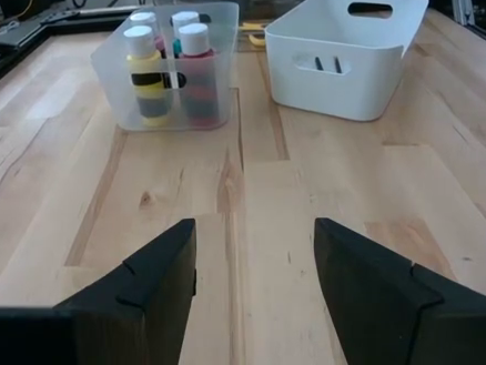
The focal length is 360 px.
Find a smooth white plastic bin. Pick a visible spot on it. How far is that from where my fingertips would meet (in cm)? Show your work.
Where the fingertips would meet: at (257, 231), depth ~ 11.0 cm
Smooth white plastic bin: at (305, 85), depth ~ 37.4 cm
Ahead = object depth - fingertip depth = 37.4 - 11.0 = 26.4 cm
Right of the fingertips ~ 7.5 cm
Down from the fingertips ~ -10.5 cm
Straight-line distance = sqrt(ahead**2 + right**2 + down**2) = sqrt(26.4**2 + 7.5**2 + (-10.5)**2) = 29.4 cm
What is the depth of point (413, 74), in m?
0.443
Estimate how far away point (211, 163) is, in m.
0.336
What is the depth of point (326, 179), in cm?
30.6
